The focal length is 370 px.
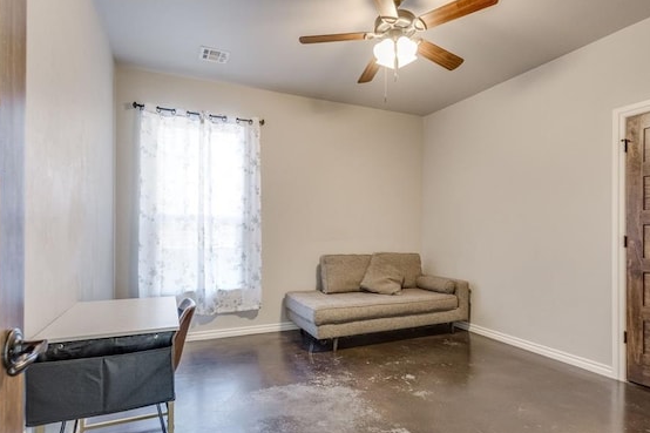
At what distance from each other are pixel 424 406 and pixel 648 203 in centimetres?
230

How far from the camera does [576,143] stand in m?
3.31

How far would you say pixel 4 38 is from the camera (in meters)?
0.79

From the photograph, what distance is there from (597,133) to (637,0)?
98 centimetres

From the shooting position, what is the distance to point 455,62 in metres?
2.83

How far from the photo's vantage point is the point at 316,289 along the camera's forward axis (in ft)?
15.0

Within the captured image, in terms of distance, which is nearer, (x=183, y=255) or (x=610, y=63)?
(x=610, y=63)

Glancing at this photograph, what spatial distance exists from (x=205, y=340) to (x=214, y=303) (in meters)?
0.42

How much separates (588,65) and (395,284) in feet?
9.18

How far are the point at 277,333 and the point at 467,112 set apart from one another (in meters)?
3.50

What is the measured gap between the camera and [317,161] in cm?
466

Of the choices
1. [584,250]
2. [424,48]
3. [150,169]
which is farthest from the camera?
[150,169]

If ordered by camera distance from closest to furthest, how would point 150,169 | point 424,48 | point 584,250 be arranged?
point 424,48 < point 584,250 < point 150,169

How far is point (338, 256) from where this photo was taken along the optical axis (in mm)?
4502

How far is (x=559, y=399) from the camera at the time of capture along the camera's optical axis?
2557mm

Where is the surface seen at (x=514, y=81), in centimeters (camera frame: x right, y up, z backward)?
(200, 142, -392)

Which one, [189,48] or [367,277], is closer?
[189,48]

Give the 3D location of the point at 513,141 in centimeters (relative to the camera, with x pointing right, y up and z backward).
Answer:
(201, 80, -392)

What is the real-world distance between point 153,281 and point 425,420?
2.82 metres

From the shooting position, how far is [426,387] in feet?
9.10

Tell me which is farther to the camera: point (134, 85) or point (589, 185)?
point (134, 85)

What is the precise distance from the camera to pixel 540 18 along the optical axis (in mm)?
2845

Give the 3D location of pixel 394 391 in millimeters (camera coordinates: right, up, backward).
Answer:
(523, -1311, -2713)
